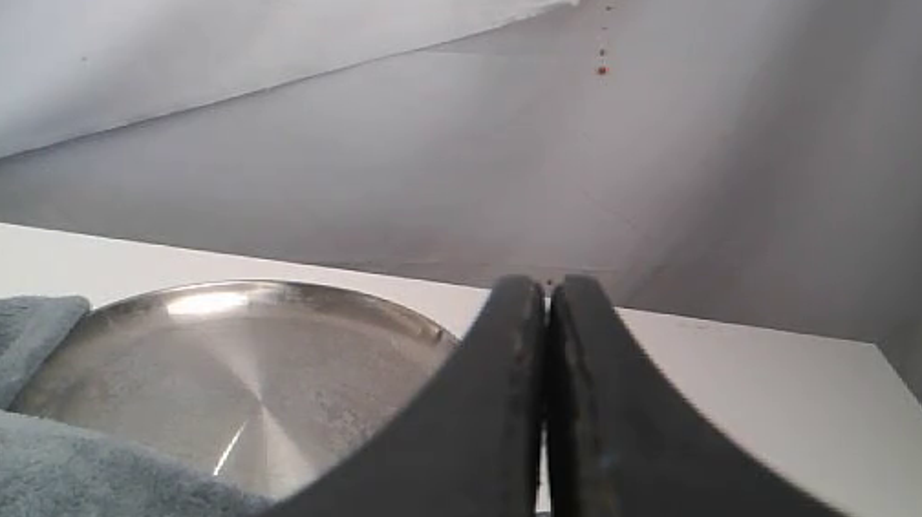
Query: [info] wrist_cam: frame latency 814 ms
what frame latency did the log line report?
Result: the log line reported a frame latency of 814 ms.
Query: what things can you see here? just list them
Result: a round metal dish, fuzzy grey-blue cloth, a white surface, a pale hanging sheet and a dark gripper.
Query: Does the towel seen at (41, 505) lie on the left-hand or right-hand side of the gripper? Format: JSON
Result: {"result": "left"}
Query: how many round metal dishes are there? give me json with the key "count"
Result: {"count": 1}
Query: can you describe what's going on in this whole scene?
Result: a dark gripper points out over a white surface with a round, shiny metal dish on the left. some fuzzy grey-blue cloth lies at the left, partly in front of the dish. behind it all hangs a pale sheet with a few small reddish spots.
